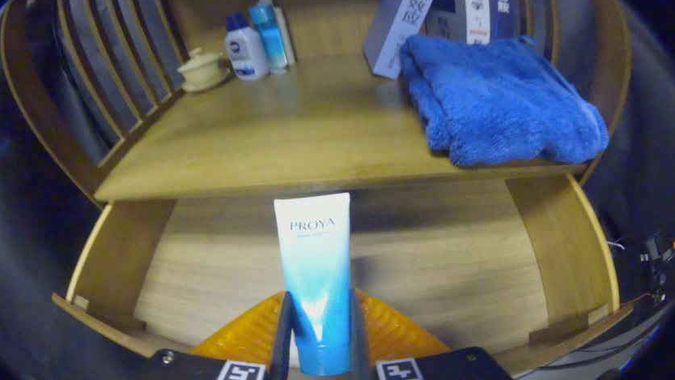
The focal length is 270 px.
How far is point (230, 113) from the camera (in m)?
0.302
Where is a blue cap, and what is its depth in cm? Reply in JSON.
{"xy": [235, 20], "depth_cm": 28.6}
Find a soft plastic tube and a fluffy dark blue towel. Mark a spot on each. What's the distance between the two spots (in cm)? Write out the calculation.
Soft plastic tube: pixel (311, 216), depth: about 14.0 cm
Fluffy dark blue towel: pixel (505, 113), depth: about 14.1 cm
Offset across the image: about 15.1 cm
Depth offset = 14.1 - 14.0 = 0.1 cm
Straight-line distance = sqrt(offset across the image^2 + depth offset^2) = sqrt(15.1^2 + 0.1^2) = 15.1 cm
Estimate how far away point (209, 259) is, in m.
0.297
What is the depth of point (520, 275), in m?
0.215
